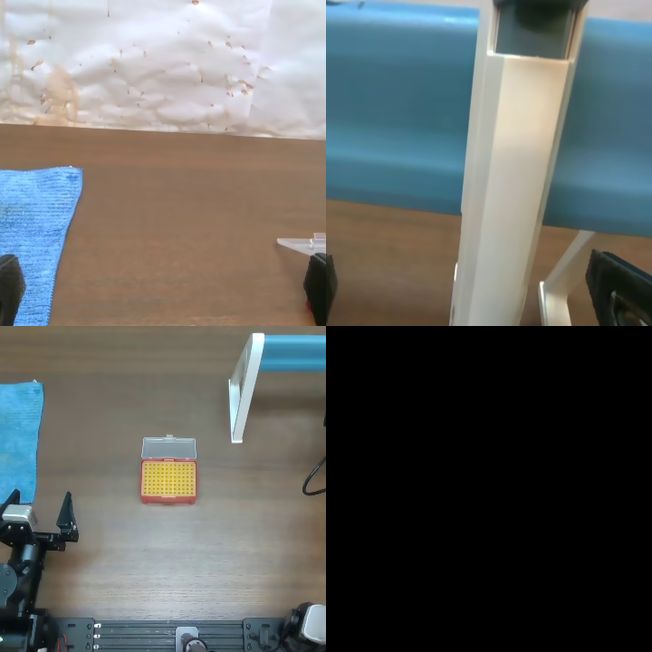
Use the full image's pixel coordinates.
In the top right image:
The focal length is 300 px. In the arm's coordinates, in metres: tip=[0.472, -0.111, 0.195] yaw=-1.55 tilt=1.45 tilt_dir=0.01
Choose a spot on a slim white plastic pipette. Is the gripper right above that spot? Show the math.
Slim white plastic pipette: at (514, 181)
Going straight down, the gripper lands at: (463, 256)
Gap right in the picture ≈ 0.011 m
Gap up in the picture ≈ -0.005 m (as if seen from straight overhead; perspective puts the point's pixel above the landing spot)
Picture right, in the arm's axes = (cos(yaw), sin(yaw)) = (cos(-1.55), sin(-1.55)) = (0.021, -1.000)
Picture up, in the arm's axes = (-sin(yaw), cos(yaw)) = (1.000, 0.021)
Move = gap right * picture right + gap up * picture up = 0.011 * (0.021, -1.000) + (-0.005) * (1.000, 0.021) = (-0.005, -0.011) m
New position = tip + move = (0.472, -0.111) + (-0.005, -0.011) = (0.467, -0.122) m
Length of the move = sqrt((-0.005)^2 + (-0.011)^2) = 0.012 m
Lined up (within 0.02 m)? 0.012 < 0.02, so yes
